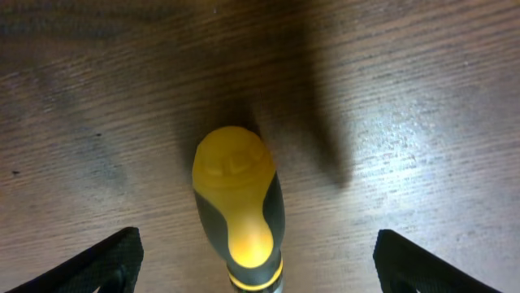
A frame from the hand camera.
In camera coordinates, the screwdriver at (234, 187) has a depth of seventy-nine millimetres.
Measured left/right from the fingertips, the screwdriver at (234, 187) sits seven millimetres left.
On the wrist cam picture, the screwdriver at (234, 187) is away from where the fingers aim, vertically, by twenty-seven millimetres up.
